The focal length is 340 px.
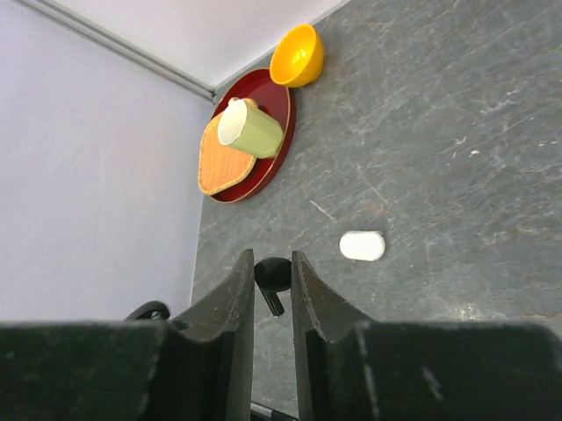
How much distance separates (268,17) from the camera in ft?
2.36

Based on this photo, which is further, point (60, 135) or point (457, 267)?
point (60, 135)

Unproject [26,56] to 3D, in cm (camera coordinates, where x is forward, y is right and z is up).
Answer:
(68.2, -50.7, 31.1)

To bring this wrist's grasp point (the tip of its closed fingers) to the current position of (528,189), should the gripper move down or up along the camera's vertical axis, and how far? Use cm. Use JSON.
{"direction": "up", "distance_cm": 4.4}

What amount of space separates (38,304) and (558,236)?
804 millimetres

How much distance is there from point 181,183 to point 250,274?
810 millimetres

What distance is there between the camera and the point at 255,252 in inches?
25.57

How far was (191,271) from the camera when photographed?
0.87 meters

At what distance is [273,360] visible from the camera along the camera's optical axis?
0.56 m

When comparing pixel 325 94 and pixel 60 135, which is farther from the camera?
pixel 60 135

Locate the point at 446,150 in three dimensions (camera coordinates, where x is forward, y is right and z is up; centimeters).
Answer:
(43.1, 21.1, 7.7)

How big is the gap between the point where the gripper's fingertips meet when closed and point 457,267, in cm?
32.0

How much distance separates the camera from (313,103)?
0.63m

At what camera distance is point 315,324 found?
7.4 centimetres

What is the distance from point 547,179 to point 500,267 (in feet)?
0.33

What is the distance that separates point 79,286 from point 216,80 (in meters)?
0.61

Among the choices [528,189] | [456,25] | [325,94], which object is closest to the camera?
[528,189]

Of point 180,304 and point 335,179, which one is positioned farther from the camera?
point 180,304

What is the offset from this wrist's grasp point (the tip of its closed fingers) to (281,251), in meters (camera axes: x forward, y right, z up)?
(0.454, 0.005, -0.050)

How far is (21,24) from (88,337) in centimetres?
90.6

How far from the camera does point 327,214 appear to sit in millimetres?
545

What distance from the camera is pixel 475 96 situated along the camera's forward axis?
41.9cm

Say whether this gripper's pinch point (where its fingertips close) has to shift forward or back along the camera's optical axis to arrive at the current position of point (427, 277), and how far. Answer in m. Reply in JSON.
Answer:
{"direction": "forward", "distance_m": 0.263}

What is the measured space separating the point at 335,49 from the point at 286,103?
0.425 feet

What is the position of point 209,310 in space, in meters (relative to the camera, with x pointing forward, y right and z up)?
(0.085, -0.017, -0.024)

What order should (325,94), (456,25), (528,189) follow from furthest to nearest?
(325,94) → (456,25) → (528,189)

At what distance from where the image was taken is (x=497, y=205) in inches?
14.77
